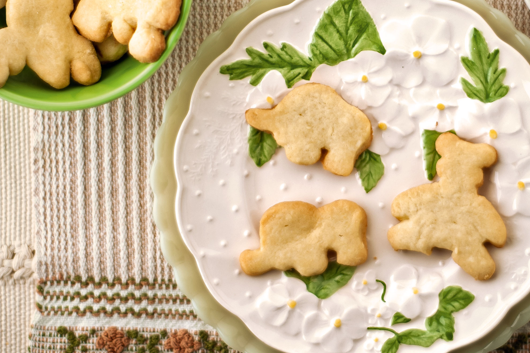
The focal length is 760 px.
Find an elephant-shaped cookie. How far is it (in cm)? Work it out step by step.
Pixel: (308, 237)
Opposite edges: (239, 254), (367, 225)
Size in the image = √((367 − 239)² + (254 − 225)²) = 131 px
Physical size ≈ 6.9 cm
Distance from the camera = focal length × physical size ÷ size in the image = 760 × 6.9 ÷ 131 = 40.0 cm
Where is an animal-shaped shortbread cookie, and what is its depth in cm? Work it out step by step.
Pixel: (452, 209)
Opposite edges: (452, 259), (458, 138)
Size in the image = √((458 − 452)² + (259 − 138)²) = 121 px
Physical size ≈ 6.4 cm
Distance from the camera = focal length × physical size ÷ size in the image = 760 × 6.4 ÷ 121 = 40.2 cm
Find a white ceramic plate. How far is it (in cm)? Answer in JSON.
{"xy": [393, 102], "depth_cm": 41.4}
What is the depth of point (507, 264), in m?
0.407
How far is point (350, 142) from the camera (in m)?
0.405
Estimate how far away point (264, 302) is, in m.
0.404
